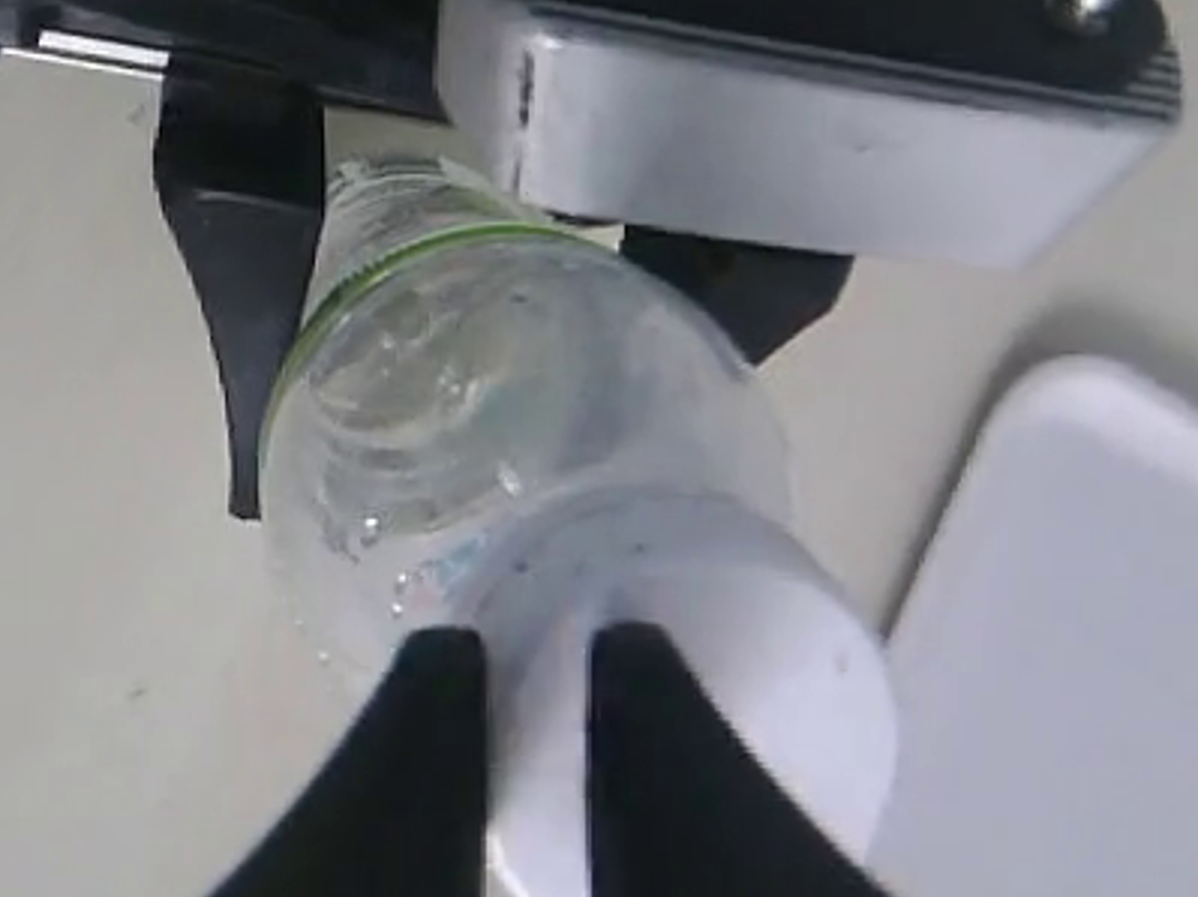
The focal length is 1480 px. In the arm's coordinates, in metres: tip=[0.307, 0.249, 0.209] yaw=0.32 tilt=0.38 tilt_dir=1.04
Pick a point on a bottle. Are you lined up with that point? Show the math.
Bottle: at (517, 445)
Spot straight below the gripper: (544, 741)
Error right in the image ≈ 0.009 m
Error up in the image ≈ 0.017 m
Image right, in the arm's axes = (cos(yaw), sin(yaw)) = (cos(0.32), sin(0.32)) = (0.949, 0.315)
Image up, in the arm's axes = (-sin(yaw), cos(yaw)) = (-0.315, 0.949)
Move = error right × image right + error up × image up = 0.009 × (0.949, 0.315) + 0.017 × (-0.315, 0.949) = (0.003, 0.019) m
New position = tip + move = (0.307, 0.249) + (0.003, 0.019) = (0.310, 0.268) m
Length of the move = √(0.003² + 0.019²) = 0.019 m
Lined up (within 0.02 m)? 0.019 < 0.02, so yes
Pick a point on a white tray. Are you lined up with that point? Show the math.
White tray: at (1178, 661)
Spot straight below the gripper: (544, 741)
Error right in the image ≈ 0.275 m
Error up in the image ≈ -0.093 m (as if seen from straight overhead; perspective puts the point's pixel above the landing spot)
Image right, in the arm's axes = (cos(yaw), sin(yaw)) = (cos(0.32), sin(0.32)) = (0.949, 0.315)
Image up, in the arm's axes = (-sin(yaw), cos(yaw)) = (-0.315, 0.949)
Move = error right × image right + error up × image up = 0.275 × (0.949, 0.315) + (-0.093) × (-0.315, 0.949) = (0.290, -0.002) m
New position = tip + move = (0.307, 0.249) + (0.290, -0.002) = (0.597, 0.247) m
Length of the move = √(0.290² + (-0.002)²) = 0.290 m
Lined up (within 0.02 m)? 0.290 ≥ 0.02, so no
